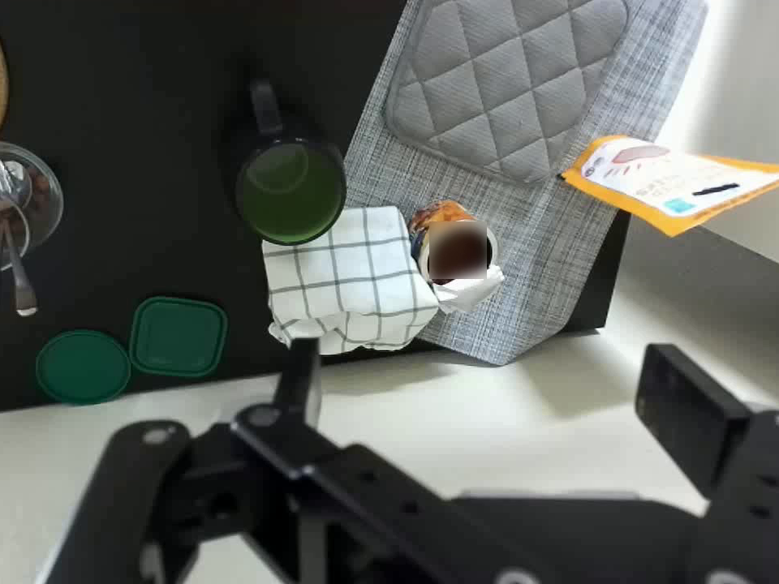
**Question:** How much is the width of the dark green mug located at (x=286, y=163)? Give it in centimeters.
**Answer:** 10.5 centimeters

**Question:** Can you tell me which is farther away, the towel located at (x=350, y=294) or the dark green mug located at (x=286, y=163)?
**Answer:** The more distant is the towel.

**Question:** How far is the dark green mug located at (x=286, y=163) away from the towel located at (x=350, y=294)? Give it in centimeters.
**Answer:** 16.8 centimeters or so.

